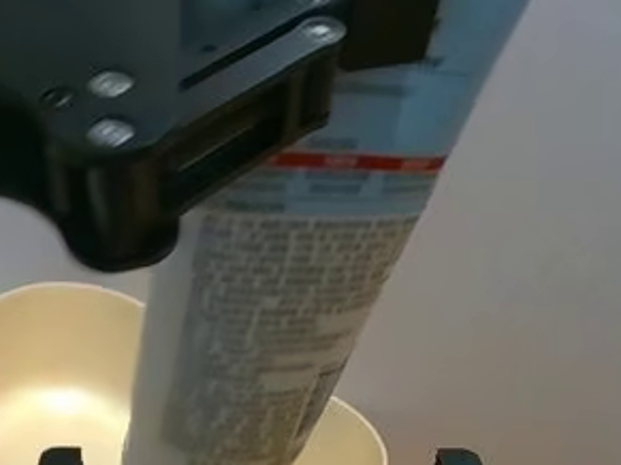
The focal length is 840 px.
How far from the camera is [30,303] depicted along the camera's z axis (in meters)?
0.507

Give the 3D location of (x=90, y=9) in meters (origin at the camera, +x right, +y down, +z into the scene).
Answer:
(-0.034, -0.034, 0.129)

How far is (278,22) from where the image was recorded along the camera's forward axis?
0.138 metres

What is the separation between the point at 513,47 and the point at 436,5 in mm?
249

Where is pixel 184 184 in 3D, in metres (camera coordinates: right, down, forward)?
(-0.019, -0.007, 0.129)

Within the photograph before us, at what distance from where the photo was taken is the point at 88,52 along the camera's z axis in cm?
12.3

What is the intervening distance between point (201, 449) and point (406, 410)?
0.879ft

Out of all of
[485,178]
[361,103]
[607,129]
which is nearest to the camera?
[361,103]

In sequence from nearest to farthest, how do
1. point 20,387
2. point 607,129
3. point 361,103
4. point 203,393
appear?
point 361,103 → point 203,393 → point 607,129 → point 20,387

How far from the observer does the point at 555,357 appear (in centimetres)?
41.5

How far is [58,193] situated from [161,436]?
0.344 ft

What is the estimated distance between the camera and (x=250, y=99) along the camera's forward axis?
0.423 feet

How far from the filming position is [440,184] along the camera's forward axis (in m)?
0.422

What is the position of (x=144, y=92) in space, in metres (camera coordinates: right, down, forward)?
(-0.024, -0.020, 0.118)

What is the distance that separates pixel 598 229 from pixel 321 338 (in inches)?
9.38

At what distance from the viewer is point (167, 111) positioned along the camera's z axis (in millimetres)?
116

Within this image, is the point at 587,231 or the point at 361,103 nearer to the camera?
the point at 361,103

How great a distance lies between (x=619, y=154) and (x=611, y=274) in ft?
0.176

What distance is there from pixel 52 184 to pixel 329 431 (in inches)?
14.71

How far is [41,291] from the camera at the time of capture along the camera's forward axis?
51.2 cm

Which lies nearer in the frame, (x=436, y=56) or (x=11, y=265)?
(x=436, y=56)

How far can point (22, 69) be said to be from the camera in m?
0.119

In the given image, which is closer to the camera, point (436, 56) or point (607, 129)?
point (436, 56)
